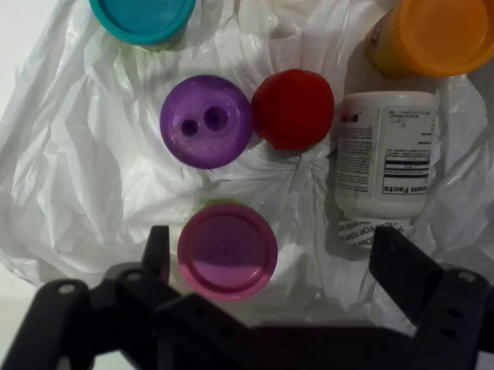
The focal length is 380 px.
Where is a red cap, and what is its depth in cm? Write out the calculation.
Position in the image: (294, 98)
Endpoints: (293, 69), (293, 150)
Size in the image = 150 - 69 = 81 px
Physical size ~ 4.3 cm
Distance from the camera = focal length * physical size / size in the image = 380 * 4.3 / 81 = 20.2 cm
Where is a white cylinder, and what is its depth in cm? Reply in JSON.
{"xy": [387, 119], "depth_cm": 18.8}
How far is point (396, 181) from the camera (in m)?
0.190
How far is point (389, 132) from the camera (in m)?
0.188
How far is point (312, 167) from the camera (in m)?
0.226
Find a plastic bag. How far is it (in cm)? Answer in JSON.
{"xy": [86, 181], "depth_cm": 20.7}
